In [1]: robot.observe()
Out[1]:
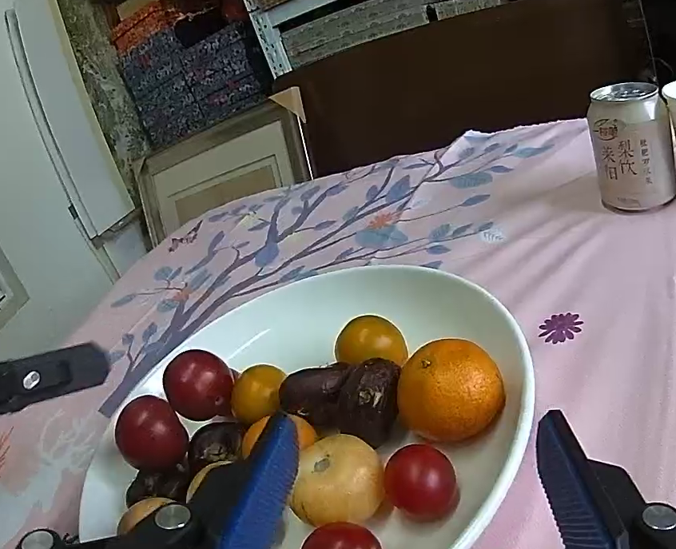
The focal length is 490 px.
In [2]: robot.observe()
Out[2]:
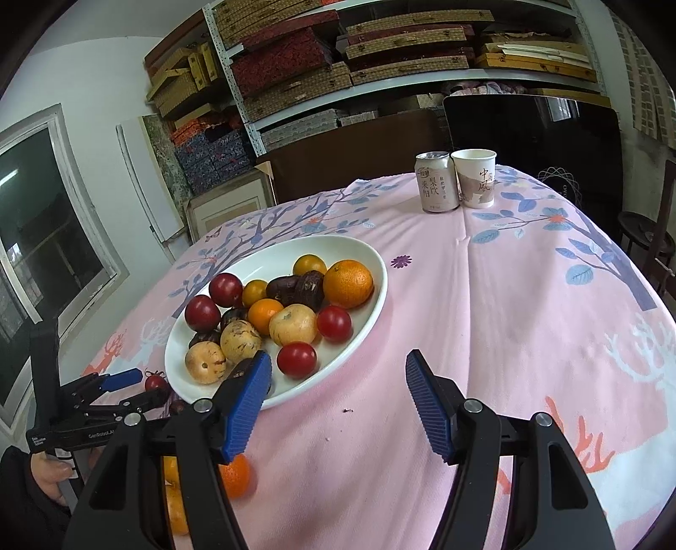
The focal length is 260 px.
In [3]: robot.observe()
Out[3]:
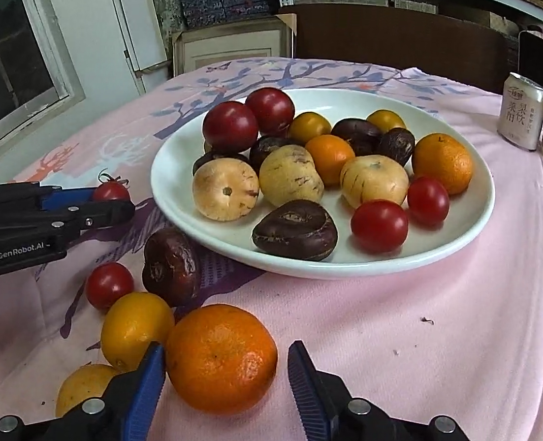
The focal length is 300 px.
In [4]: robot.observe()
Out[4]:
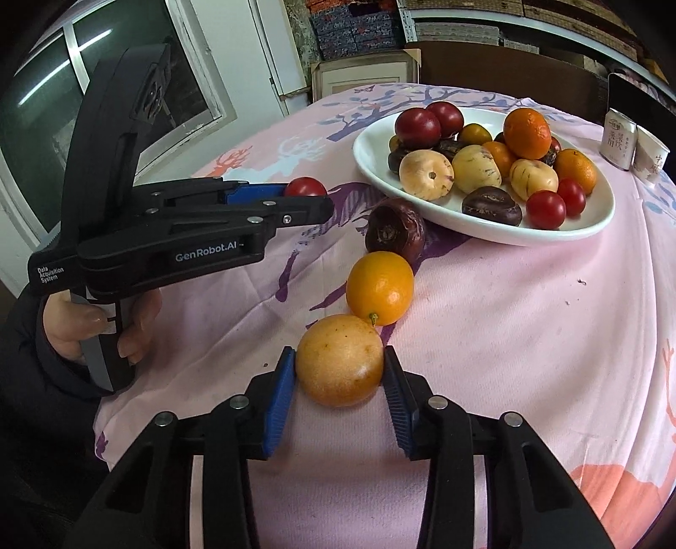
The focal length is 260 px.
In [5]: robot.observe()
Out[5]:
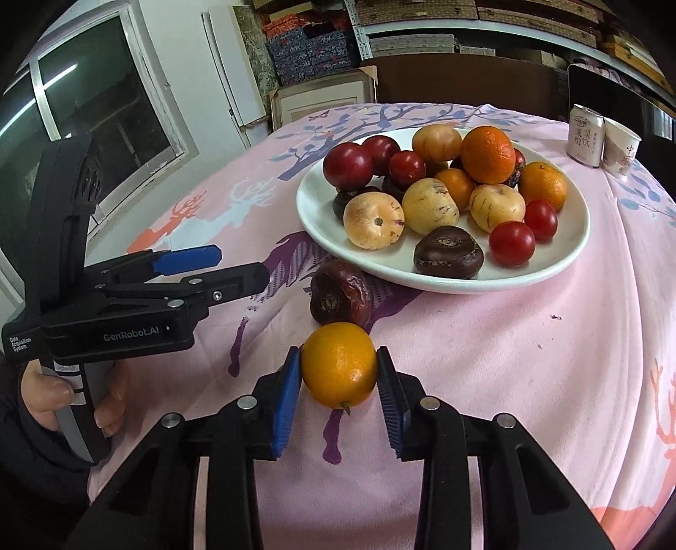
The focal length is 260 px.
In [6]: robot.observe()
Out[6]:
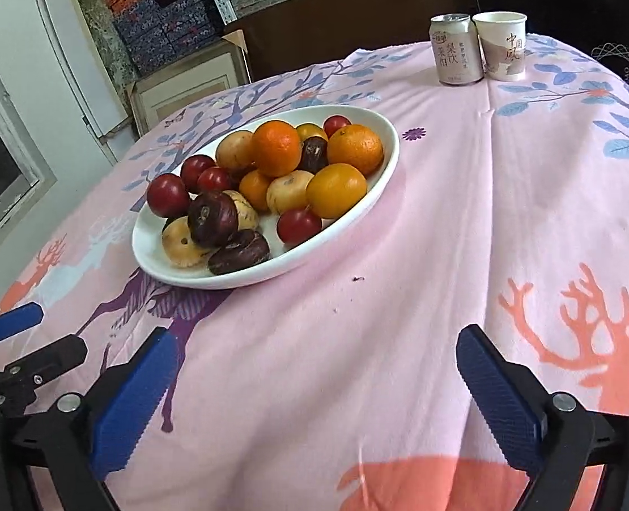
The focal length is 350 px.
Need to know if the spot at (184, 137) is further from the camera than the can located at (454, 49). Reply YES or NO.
YES.
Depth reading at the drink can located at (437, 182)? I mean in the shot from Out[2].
Approximately 0.348 m.
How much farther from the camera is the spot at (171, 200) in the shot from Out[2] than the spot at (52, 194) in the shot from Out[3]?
1.138 m.
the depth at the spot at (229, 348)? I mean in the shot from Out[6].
Approximately 0.218 m.
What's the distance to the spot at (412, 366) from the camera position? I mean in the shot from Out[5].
Approximately 0.132 m.
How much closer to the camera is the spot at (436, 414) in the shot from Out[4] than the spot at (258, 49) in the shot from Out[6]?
1.083 m.
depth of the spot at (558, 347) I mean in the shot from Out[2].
Approximately 0.140 m.
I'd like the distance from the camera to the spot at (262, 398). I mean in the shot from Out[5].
Approximately 0.080 m.
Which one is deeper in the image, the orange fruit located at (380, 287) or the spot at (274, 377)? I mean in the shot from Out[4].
The orange fruit located at (380, 287).
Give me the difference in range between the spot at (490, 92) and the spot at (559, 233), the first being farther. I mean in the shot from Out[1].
Approximately 0.711 m.
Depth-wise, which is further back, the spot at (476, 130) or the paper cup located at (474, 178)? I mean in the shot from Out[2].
The spot at (476, 130).
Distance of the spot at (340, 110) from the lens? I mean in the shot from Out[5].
Approximately 0.545 m.
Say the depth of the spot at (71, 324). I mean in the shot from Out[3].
Approximately 0.153 m.
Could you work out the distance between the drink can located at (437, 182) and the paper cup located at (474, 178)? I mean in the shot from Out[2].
Approximately 0.058 m.
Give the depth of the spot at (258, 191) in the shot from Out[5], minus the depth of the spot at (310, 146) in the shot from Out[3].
0.116 m.
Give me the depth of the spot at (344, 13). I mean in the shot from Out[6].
Approximately 0.993 m.
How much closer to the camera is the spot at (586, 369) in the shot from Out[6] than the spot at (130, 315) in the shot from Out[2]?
0.300 m.
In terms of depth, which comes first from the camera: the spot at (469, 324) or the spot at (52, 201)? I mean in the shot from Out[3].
The spot at (469, 324).
